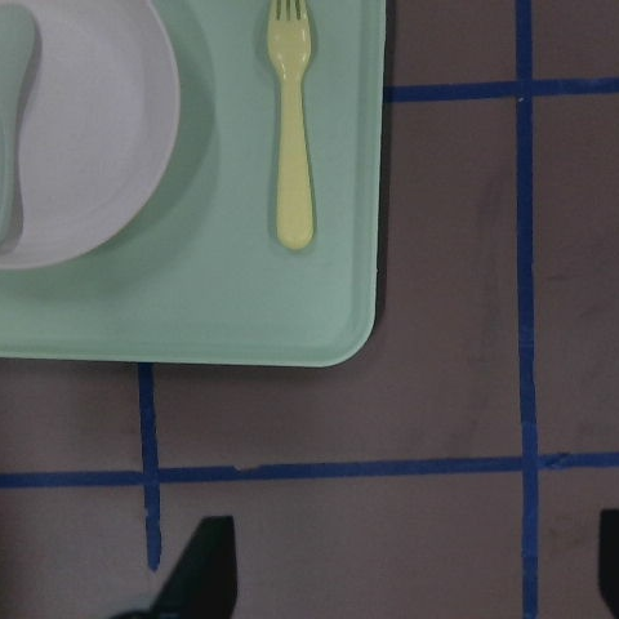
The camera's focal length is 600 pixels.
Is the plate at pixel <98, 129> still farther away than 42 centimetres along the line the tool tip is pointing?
Nope.
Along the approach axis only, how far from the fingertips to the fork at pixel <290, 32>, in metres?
0.224 metres.
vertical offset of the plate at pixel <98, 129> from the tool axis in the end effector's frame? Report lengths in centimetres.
Up by 14.8 centimetres.
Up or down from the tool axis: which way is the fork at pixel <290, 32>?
Up.
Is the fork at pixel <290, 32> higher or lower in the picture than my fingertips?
Higher.
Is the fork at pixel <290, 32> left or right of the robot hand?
Left.
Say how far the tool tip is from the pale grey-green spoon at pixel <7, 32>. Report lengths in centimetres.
37.3 centimetres.
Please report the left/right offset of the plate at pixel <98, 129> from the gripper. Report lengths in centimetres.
Left by 18.2 centimetres.
